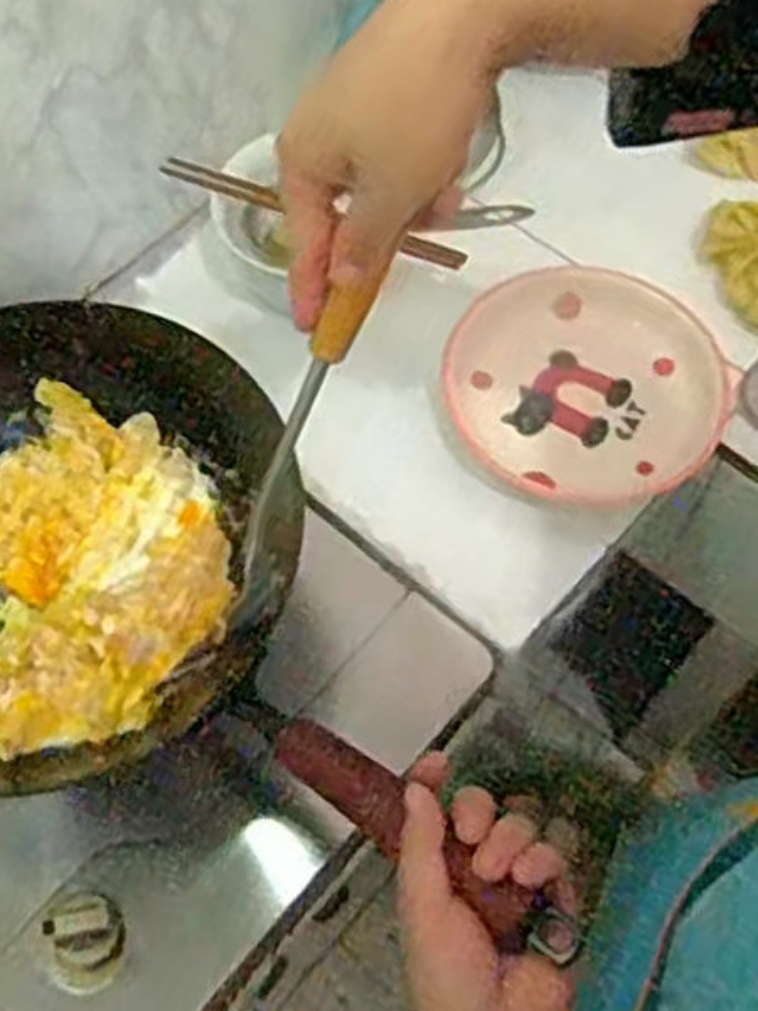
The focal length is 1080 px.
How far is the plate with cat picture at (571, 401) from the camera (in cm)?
83.1
